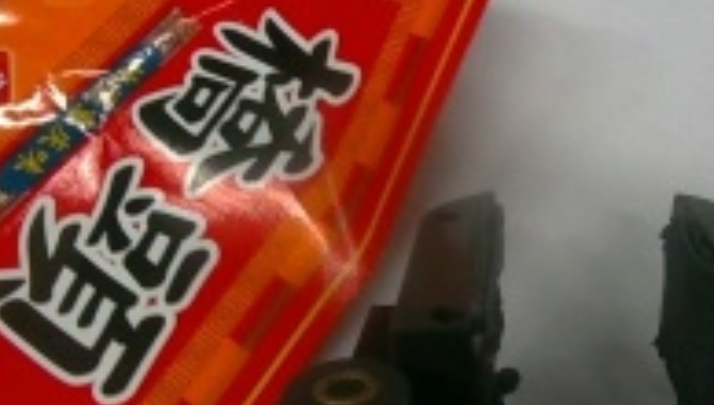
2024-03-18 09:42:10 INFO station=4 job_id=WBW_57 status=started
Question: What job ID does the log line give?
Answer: WBW_57

Question: Given 10 inches, is the orange packet at pixel (1, 196) nearer the camera than that?
Answer: Yes

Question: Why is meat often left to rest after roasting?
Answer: Resting lets the juices settle so that less is lost when the meat is cut.

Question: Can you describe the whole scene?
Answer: A glossy red and orange package with bold black characters fills the left side, lying at an angle on a plain pale grey surface. Dark gripper parts reach in from the bottom and the right edge. The image is somewhat blurry, and the surface around the gripper is otherwise bare.

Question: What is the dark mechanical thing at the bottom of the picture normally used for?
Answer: Gripping and holding objects

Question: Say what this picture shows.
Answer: A shiny red and orange package with large black characters outlined in white lies near the dark fingers of a gripper.

Question: What distance separates the surface at (167, 12) from the camera? Use inches.
Answer: 5.8 inches

